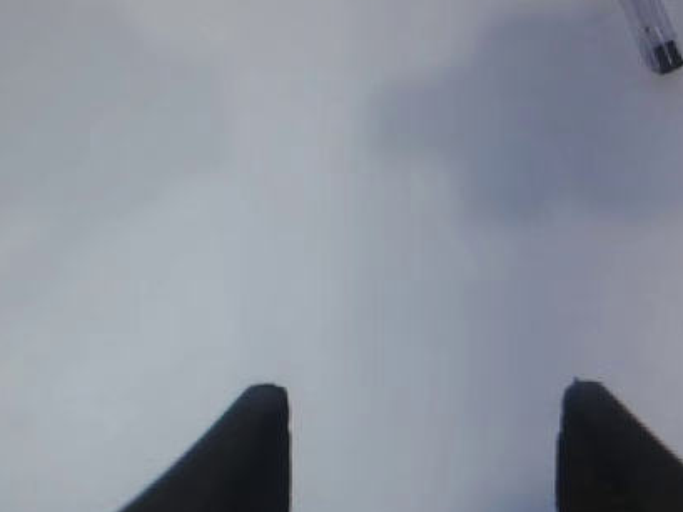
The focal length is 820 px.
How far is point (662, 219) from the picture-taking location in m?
0.255

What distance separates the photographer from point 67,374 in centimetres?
25.8

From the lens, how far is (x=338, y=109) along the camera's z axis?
0.249 metres

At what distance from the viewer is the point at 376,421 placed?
26.1 cm

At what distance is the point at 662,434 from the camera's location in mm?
263

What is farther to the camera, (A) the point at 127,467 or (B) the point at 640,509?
(A) the point at 127,467

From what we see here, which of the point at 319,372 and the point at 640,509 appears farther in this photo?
the point at 319,372

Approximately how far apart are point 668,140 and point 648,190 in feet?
0.056

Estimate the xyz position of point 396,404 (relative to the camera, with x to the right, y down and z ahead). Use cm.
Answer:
(1.8, 4.7, 26.1)

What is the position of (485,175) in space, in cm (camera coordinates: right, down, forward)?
(4.5, -2.5, 25.3)

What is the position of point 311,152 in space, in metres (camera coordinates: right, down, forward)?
(-0.009, -0.032, 0.251)

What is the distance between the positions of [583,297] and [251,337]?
105mm

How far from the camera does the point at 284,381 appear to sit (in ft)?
0.850

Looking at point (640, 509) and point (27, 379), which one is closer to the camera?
point (640, 509)

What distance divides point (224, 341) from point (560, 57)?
0.136m

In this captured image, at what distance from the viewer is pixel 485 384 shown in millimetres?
260

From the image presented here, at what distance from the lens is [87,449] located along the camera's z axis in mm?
261

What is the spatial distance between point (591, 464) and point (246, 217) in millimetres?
168

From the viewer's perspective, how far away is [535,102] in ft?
0.821

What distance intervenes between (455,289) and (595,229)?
49 millimetres

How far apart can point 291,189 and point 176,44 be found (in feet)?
0.177
